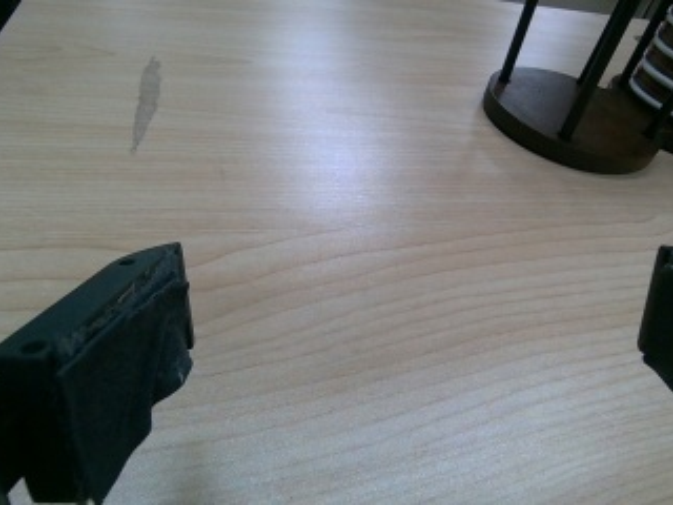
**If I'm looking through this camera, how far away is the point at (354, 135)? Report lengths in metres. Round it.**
It's roughly 0.23 m from the lens.

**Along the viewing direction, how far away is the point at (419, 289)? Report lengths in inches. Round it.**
Roughly 6 in.

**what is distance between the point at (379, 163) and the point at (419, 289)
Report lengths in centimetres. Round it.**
Approximately 8 cm.

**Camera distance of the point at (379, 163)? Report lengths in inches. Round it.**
I'd estimate 9 in.

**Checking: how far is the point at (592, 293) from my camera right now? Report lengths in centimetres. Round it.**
17 cm, roughly.

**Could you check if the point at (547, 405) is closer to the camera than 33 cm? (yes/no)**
Yes.

